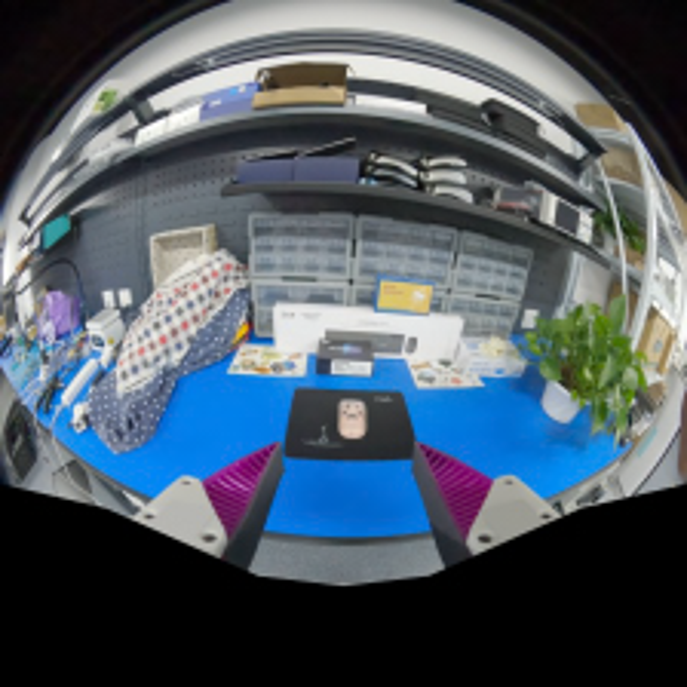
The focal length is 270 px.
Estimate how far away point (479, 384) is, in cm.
68.9
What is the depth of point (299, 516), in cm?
35.6
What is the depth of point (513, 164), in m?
0.624
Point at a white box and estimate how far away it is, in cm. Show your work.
Pixel: (299, 326)
Edges: (273, 326), (457, 337)
Span in pixels = sqrt((457 - 273)^2 + (337 - 326)^2) = 184 px
Actual span: about 53.6 cm
Depth = focal length * actual span / span in pixels = 270 * 53.6 / 184 = 78.7 cm
